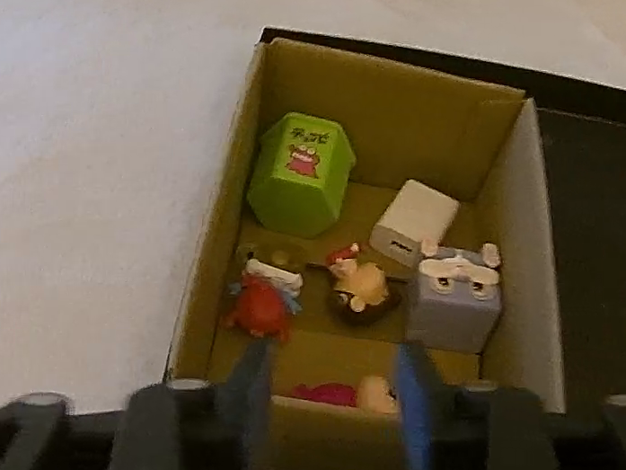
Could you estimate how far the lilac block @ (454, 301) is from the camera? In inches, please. roughly 12.5 inches
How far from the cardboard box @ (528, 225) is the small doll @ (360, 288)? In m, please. roughly 0.088 metres
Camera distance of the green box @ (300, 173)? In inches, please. roughly 13.5 inches
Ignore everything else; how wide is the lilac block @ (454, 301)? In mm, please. roughly 44 millimetres
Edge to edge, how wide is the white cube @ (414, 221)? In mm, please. roughly 36 millimetres
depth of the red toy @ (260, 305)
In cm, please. roughly 32.3 centimetres
